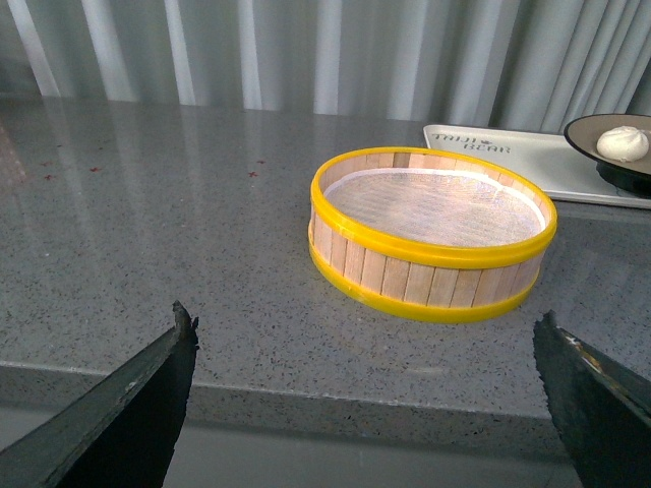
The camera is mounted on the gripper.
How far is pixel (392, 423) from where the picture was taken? 25.9 centimetres.
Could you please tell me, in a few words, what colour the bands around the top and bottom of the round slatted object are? Bright yellow.
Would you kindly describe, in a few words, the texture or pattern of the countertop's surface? Fine speckles, like stone.
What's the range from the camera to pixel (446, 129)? 76.8 centimetres.
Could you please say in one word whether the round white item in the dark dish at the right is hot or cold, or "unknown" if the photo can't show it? Unknown
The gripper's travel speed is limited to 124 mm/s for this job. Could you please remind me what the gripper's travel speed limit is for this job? The gripper's travel speed limit is 124 mm/s.
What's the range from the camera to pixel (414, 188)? 45.6 centimetres.
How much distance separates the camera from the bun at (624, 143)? 52.4 centimetres.
